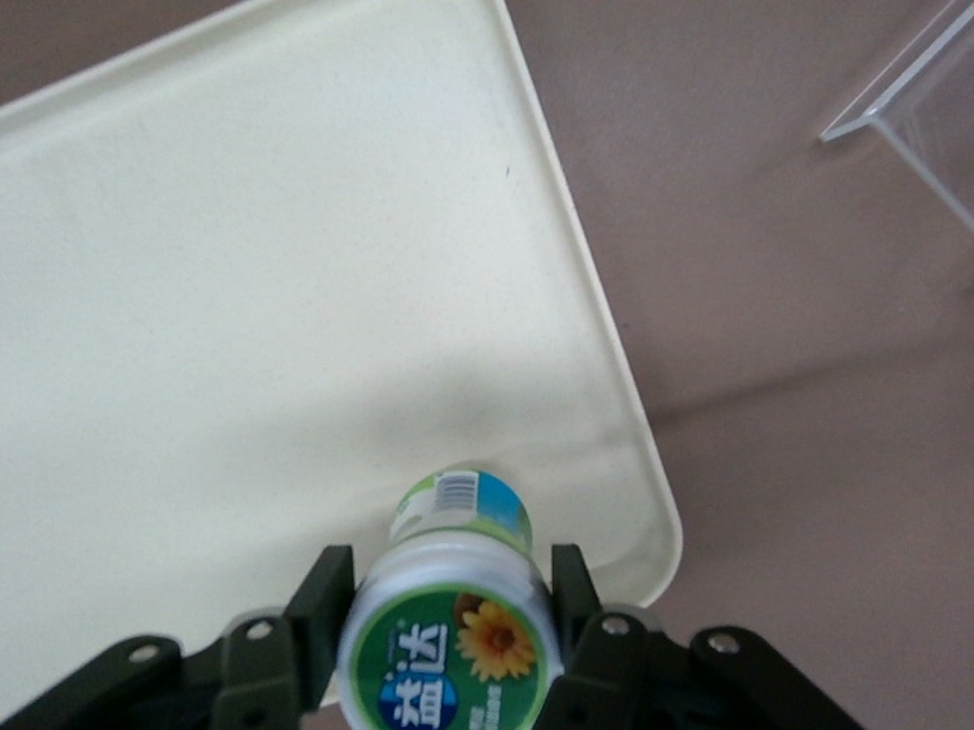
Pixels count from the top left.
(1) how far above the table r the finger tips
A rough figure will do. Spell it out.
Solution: Eighty-six millimetres
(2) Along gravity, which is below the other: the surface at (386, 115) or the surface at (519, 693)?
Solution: The surface at (386, 115)
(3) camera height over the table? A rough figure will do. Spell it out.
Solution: Two hundred thirty-two millimetres
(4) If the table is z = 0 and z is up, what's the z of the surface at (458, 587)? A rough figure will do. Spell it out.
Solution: One hundred six millimetres
